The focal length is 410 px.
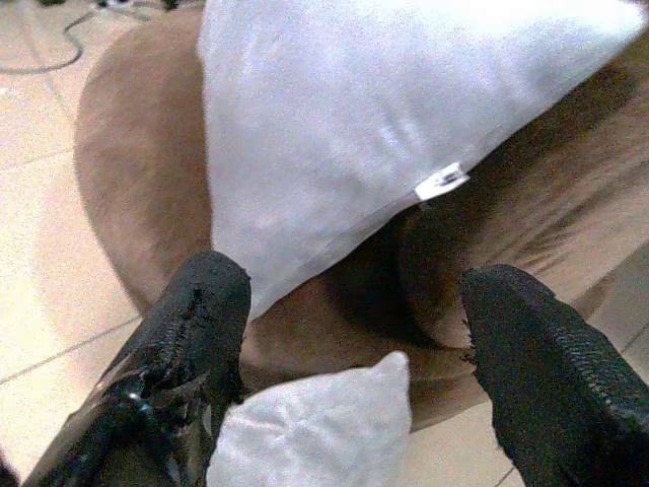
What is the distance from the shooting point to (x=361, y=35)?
22.7 cm

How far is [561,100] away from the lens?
0.222 metres

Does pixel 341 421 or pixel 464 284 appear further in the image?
pixel 341 421

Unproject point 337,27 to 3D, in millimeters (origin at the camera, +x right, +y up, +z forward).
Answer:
(7, 123, 236)

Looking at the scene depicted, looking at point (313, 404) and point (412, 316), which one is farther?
point (412, 316)

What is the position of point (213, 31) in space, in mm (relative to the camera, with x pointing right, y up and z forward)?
(-101, 188, 368)

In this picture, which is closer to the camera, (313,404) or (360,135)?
(360,135)

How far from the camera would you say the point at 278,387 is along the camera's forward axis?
325 millimetres

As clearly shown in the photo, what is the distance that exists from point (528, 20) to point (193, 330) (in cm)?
21.7

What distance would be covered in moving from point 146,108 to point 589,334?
0.529 metres

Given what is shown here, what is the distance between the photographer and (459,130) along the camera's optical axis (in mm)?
217

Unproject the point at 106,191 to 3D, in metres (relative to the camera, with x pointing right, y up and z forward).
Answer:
(-0.232, 0.053, 0.436)

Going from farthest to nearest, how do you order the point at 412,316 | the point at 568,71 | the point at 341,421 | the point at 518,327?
the point at 412,316 → the point at 341,421 → the point at 568,71 → the point at 518,327

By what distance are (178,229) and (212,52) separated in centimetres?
16.6

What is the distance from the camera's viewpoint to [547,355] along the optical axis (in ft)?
0.230

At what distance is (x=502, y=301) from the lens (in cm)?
8.7

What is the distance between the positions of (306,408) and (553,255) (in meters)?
0.204

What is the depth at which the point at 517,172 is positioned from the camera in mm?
232

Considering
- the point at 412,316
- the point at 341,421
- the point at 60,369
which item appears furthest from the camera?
the point at 60,369

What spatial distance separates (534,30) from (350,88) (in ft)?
0.308

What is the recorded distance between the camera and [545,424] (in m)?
0.070

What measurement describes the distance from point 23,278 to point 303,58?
0.823 meters

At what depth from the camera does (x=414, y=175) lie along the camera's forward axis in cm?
23.1
